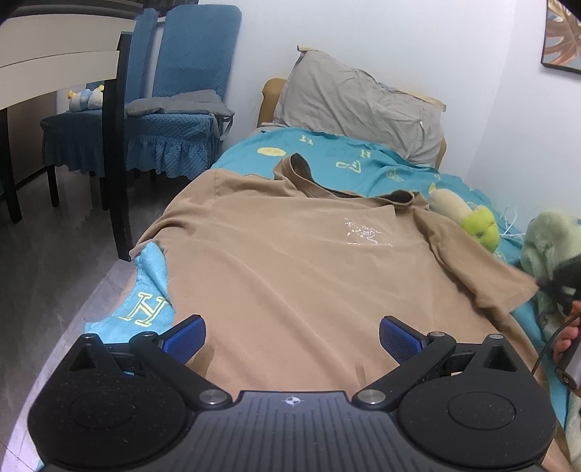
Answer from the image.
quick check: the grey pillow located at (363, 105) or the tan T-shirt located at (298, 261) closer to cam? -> The tan T-shirt
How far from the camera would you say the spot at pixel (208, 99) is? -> 94.1 cm
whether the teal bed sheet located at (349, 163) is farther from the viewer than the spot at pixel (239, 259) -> Yes
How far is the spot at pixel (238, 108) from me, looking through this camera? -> 109.8 cm
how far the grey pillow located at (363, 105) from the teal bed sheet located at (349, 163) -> 39.3 cm
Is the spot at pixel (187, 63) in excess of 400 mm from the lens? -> Yes
